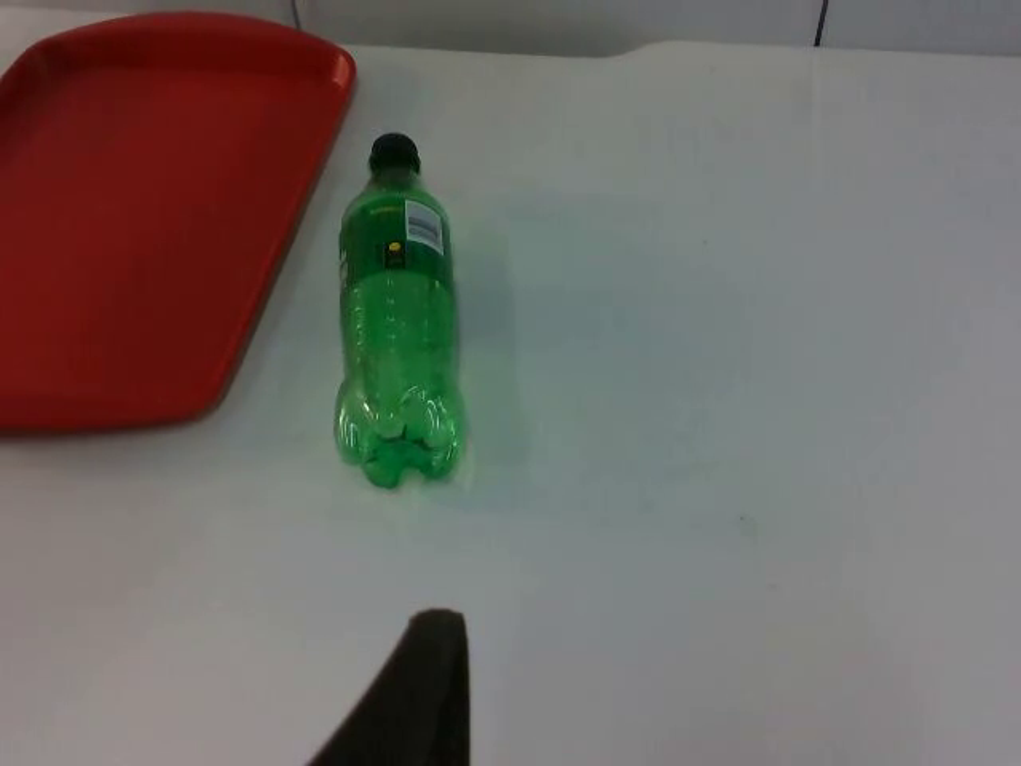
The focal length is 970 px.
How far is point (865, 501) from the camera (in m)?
0.46
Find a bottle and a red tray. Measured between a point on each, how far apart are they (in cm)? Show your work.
Bottle: pixel (399, 422), depth ≈ 46.4 cm
Red tray: pixel (168, 136), depth ≈ 67.2 cm
Offset across the image ≈ 26.5 cm
Depth offset = 67.2 - 46.4 = 20.8 cm
Total distance = √(offset across the image² + depth offset²) = √(26.5² + 20.8²) = 33.7 cm
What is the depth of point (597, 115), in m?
0.67
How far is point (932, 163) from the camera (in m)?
0.62
